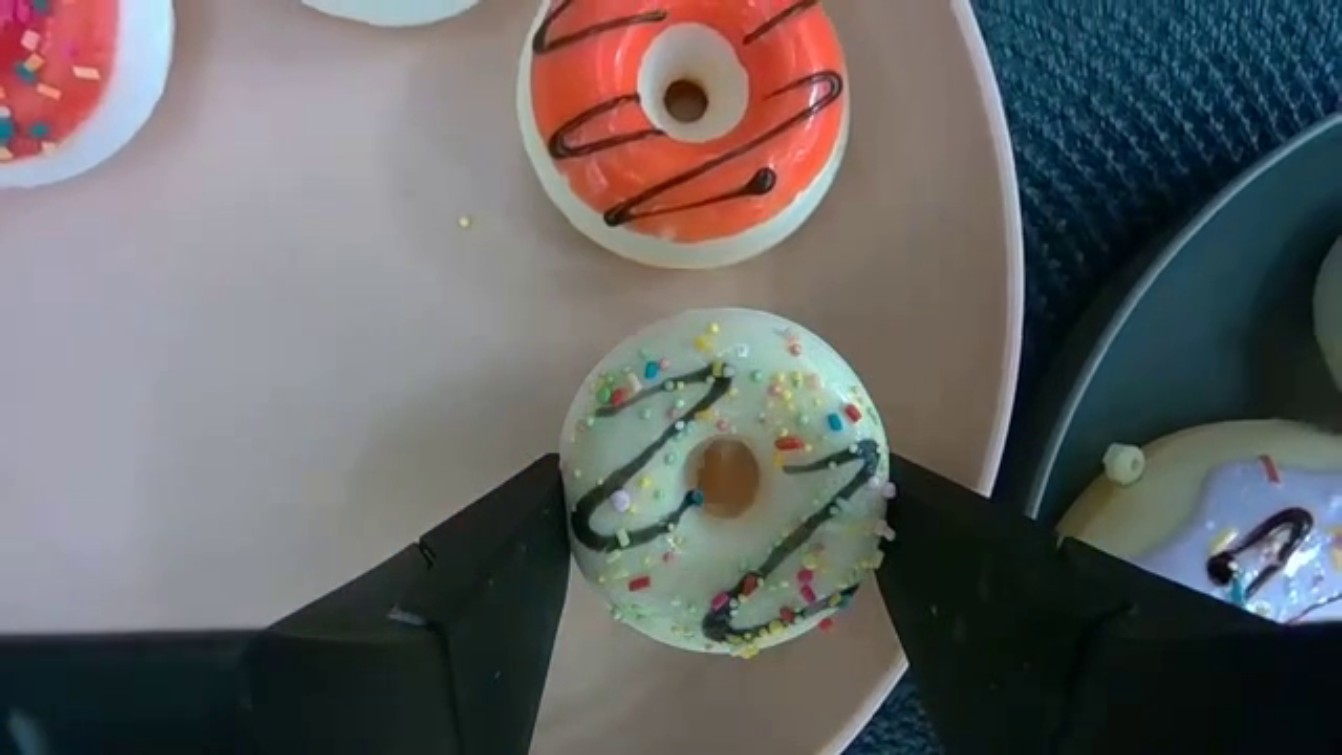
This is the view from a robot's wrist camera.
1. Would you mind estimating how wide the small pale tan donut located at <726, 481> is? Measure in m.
0.043 meters.
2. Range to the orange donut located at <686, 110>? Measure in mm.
105 millimeters.
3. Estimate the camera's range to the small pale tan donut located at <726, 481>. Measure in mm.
95 millimeters.
